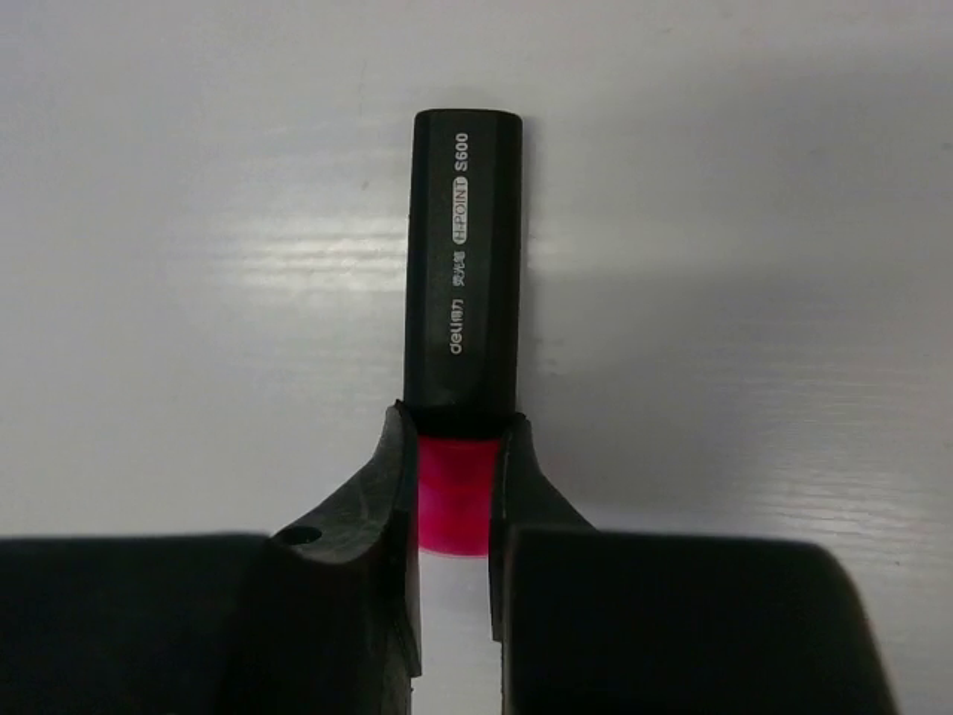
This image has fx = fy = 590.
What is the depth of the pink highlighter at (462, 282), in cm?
13.7
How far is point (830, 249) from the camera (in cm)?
12.9
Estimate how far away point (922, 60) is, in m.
0.12
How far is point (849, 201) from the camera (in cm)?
12.7
